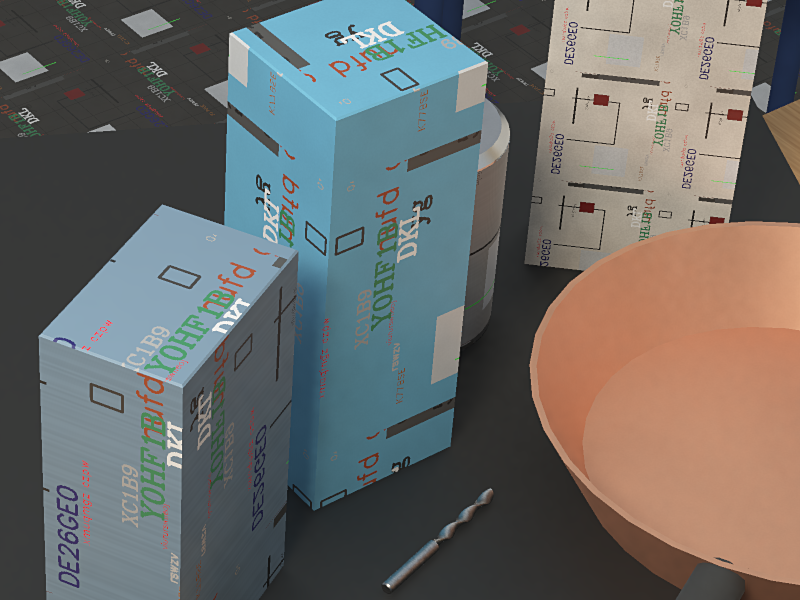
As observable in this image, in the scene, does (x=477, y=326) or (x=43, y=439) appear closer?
(x=43, y=439)

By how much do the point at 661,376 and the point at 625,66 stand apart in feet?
0.461

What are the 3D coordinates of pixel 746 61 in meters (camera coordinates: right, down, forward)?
(0.154, -0.106, 1.182)

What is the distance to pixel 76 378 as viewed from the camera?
950 mm

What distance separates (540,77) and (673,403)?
1.902 meters

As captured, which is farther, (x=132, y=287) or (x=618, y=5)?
(x=618, y=5)

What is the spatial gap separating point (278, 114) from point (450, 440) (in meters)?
0.196

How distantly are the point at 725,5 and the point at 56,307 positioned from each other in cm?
33.3

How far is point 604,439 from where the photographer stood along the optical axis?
116.5 centimetres

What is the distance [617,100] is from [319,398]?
21.9cm

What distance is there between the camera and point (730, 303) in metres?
1.230

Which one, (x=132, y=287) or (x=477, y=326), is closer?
(x=132, y=287)

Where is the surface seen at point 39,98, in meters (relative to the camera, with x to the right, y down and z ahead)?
(-0.403, -0.225, 2.969)

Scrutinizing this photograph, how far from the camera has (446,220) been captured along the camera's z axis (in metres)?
1.073

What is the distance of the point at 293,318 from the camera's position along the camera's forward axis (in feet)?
3.321

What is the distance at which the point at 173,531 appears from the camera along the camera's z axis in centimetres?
97.4

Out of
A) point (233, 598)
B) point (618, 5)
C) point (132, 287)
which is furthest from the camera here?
point (618, 5)

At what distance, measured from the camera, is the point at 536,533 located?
1.122m

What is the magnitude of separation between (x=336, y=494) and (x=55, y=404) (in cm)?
19.6

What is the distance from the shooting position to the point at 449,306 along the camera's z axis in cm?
110.5

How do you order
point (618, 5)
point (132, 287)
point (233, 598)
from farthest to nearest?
1. point (618, 5)
2. point (233, 598)
3. point (132, 287)

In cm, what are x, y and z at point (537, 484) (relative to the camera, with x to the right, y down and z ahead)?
(5.9, 8.0, 114.6)

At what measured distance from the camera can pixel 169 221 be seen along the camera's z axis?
1002mm
